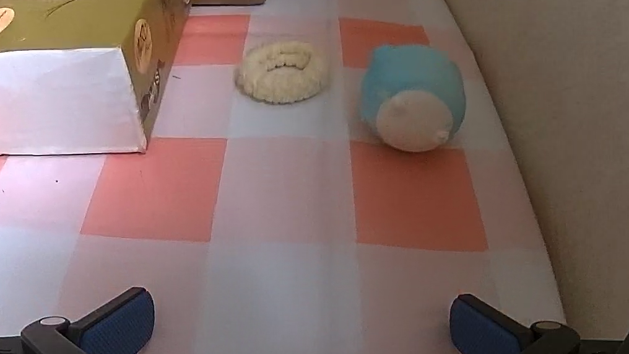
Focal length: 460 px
Does the rounded pale-blue soft toy fit in 4 inches of space side to side?

yes

distance from camera to the rounded pale-blue soft toy?

about 7.1 inches

